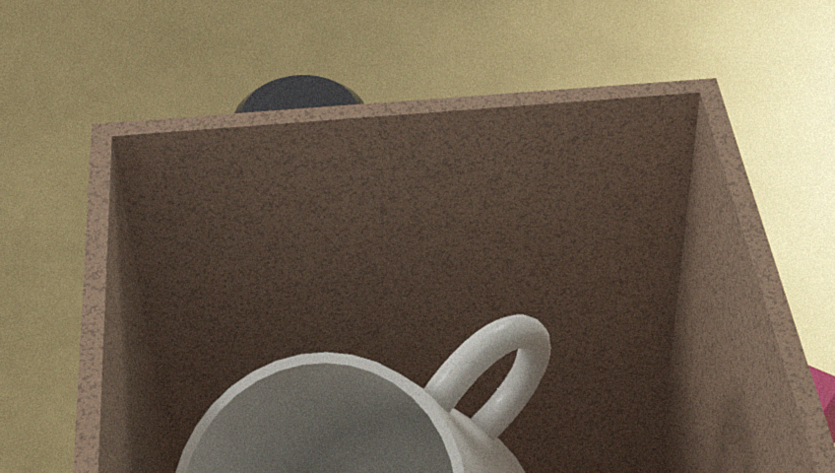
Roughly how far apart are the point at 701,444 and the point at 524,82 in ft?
1.124

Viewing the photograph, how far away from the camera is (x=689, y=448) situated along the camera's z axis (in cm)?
66.2

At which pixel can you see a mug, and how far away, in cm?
(371,413), 60.6 cm

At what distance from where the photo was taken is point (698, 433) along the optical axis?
0.644 metres

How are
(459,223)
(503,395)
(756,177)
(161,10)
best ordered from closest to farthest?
(503,395) < (459,223) < (756,177) < (161,10)

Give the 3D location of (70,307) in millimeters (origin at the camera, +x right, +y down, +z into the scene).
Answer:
(-156, 32, 839)

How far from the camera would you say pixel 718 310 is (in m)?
0.595

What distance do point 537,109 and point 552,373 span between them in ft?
0.420

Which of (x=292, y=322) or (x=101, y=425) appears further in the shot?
(x=292, y=322)

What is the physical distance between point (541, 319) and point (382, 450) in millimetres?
85

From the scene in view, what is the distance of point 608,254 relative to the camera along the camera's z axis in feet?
2.115

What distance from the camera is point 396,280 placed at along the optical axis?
2.113 ft

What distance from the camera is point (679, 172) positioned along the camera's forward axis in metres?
0.621

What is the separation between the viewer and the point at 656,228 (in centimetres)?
63.8

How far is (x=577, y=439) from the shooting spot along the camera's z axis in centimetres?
71.3

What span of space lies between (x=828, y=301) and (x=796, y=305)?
15mm

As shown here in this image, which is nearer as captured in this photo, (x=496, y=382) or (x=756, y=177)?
(x=496, y=382)

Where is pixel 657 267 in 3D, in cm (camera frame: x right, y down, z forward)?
(8.3, 1.1, 65.1)
